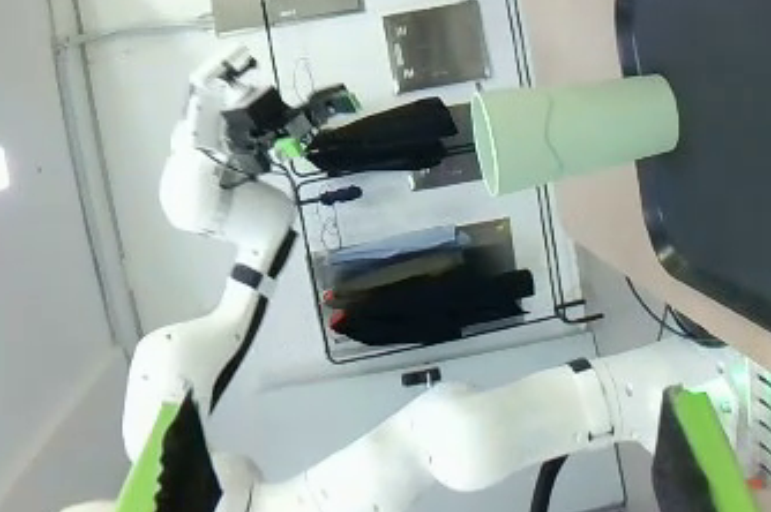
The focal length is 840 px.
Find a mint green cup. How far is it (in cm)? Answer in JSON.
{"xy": [536, 134], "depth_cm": 63.1}
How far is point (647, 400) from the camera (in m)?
0.95
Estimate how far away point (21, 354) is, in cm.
301.3
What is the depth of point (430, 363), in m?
4.55
